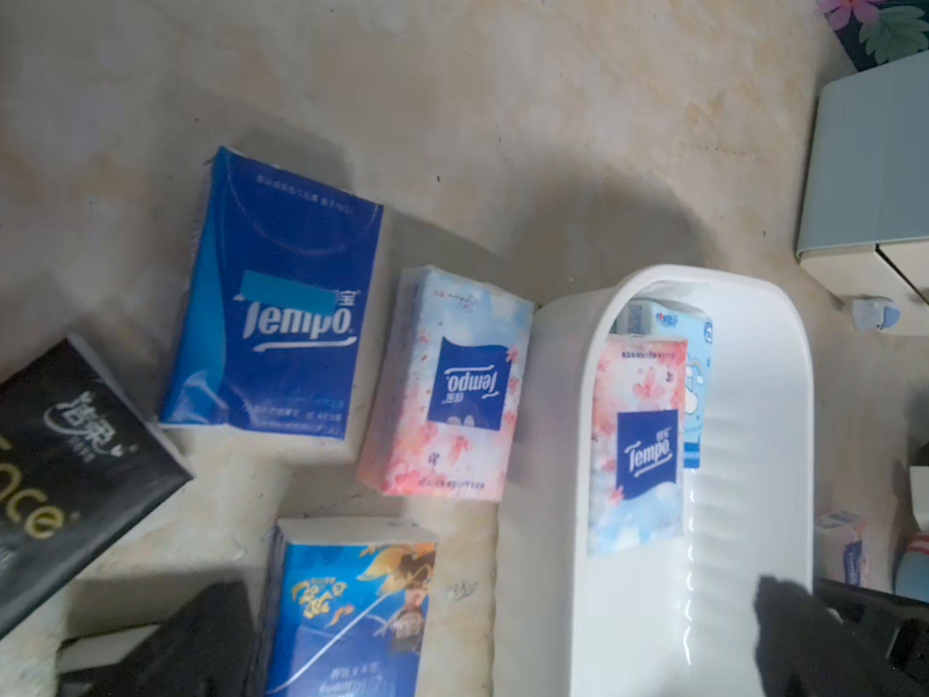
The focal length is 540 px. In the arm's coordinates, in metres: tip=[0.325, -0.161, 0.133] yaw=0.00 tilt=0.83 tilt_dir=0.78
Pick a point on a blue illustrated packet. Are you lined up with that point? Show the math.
Blue illustrated packet: pixel (288, 242)
Spot straight below the gripper: (303, 478)
Error right in the image ≈ -0.016 m
Error up in the image ≈ 0.072 m
Image right, in the arm's axes = (cos(yaw), sin(yaw)) = (cos(0.00), sin(0.00)) = (1.000, 0.000)
Image up, in the arm's axes = (-sin(yaw), cos(yaw)) = (0.000, 1.000)
Move = error right · image right + error up · image up = -0.016 · (1.000, 0.000) + 0.072 · (0.000, 1.000) = (-0.016, 0.072) m
New position = tip + move = (0.325, -0.161) + (-0.016, 0.072) = (0.309, -0.089) m
Length of the move = √((-0.016)² + 0.072²) = 0.074 m
Lined up (within 0.02 m)? 0.074 ≥ 0.02, so no
